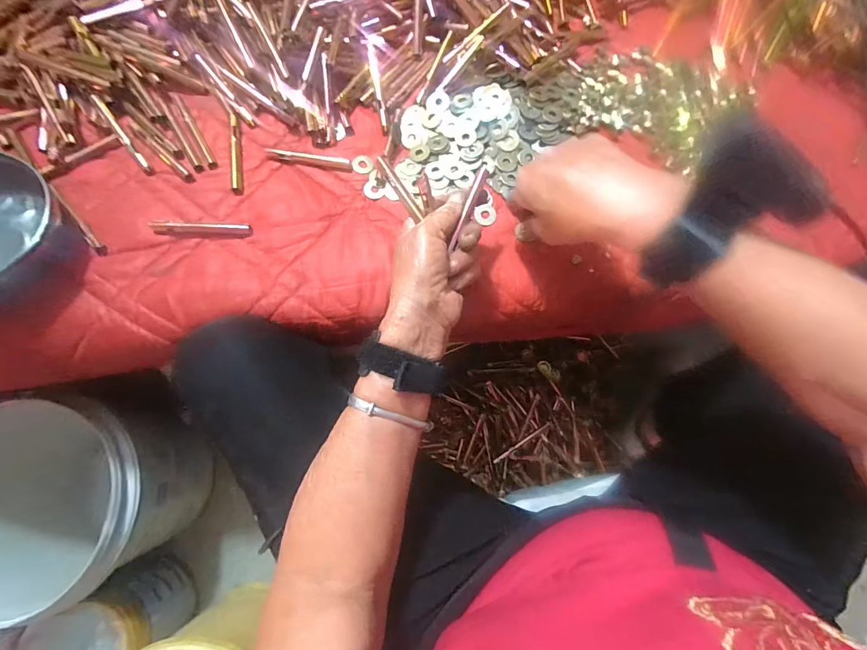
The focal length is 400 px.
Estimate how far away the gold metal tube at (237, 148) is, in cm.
40.8
